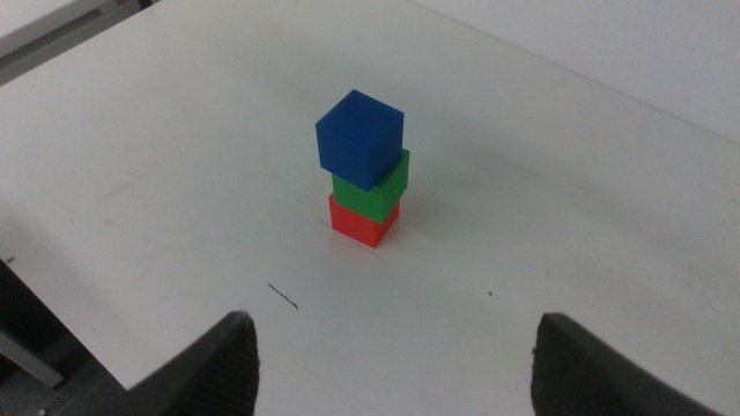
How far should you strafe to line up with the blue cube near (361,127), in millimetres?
13 millimeters to the left, more or less.

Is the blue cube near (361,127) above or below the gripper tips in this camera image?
In the camera image, the blue cube near (361,127) is above the gripper tips.

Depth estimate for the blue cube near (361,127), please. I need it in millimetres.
Maybe 402 millimeters.

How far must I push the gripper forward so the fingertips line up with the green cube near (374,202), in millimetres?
323 millimeters more.

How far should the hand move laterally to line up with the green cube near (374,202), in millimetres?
About 3 millimeters to the left.

